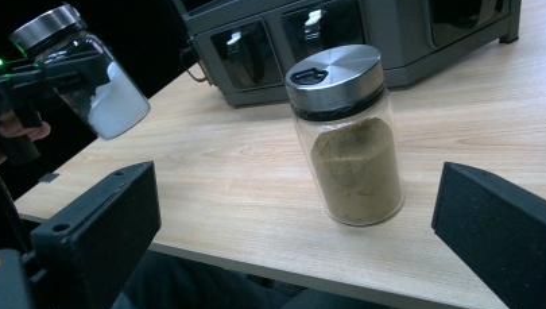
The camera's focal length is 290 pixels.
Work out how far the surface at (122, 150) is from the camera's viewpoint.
570 mm.
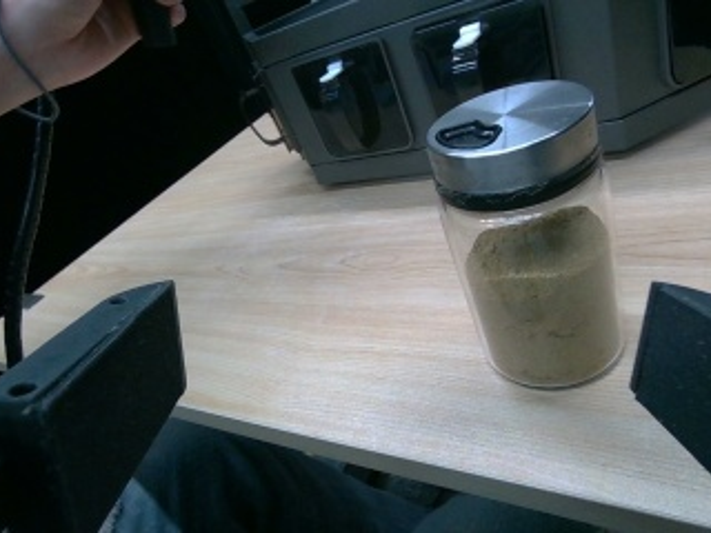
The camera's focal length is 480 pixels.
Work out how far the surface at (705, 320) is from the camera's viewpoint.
80 mm.
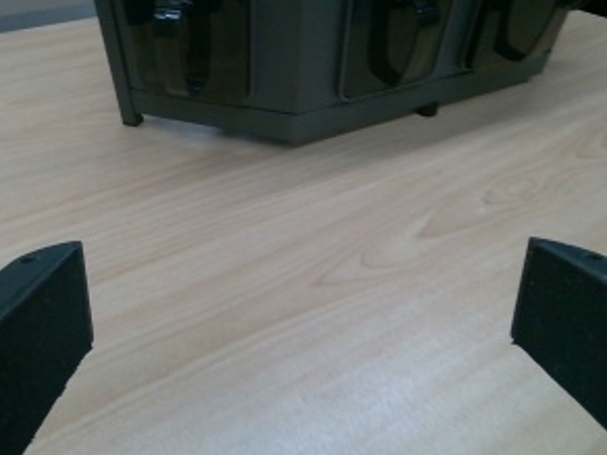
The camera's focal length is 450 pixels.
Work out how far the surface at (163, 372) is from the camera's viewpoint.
178 mm.
